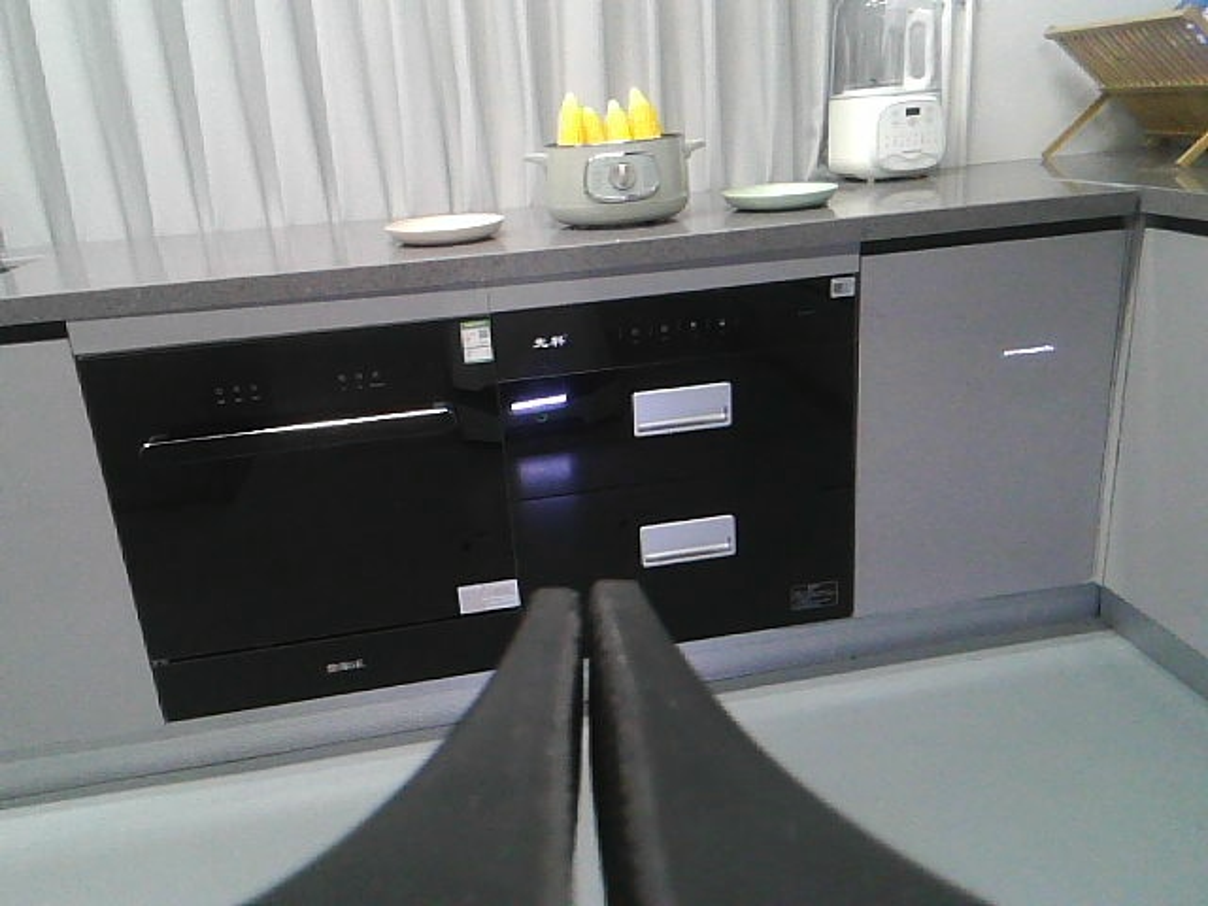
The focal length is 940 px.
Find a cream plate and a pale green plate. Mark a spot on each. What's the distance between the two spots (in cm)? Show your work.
Cream plate: pixel (444, 227), depth ≈ 158.9 cm
Pale green plate: pixel (778, 195), depth ≈ 154.5 cm
Offset across the image ≈ 55.8 cm
Depth offset = 158.9 - 154.5 = 4.4 cm
Distance = sqrt(offset across the image^2 + depth offset^2) = sqrt(55.8^2 + 4.4^2) = 56.0 cm
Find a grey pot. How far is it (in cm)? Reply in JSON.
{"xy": [614, 184], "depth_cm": 145.8}
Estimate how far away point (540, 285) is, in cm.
139.6
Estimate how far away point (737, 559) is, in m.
1.605
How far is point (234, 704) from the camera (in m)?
1.530
